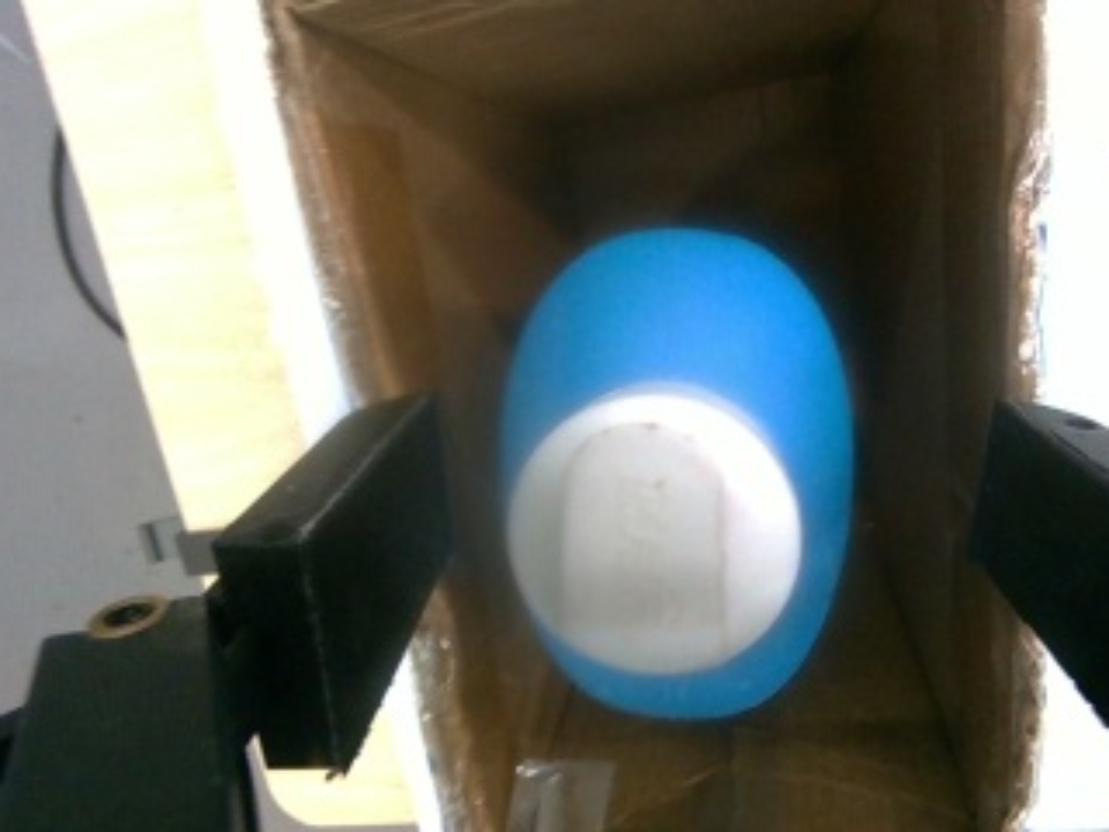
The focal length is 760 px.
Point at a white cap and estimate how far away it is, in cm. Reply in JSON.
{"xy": [656, 514], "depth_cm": 7.4}
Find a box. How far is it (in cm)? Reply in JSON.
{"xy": [511, 130], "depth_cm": 19.7}
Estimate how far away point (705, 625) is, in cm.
8.0
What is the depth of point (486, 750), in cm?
14.1
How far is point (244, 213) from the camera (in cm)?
29.7
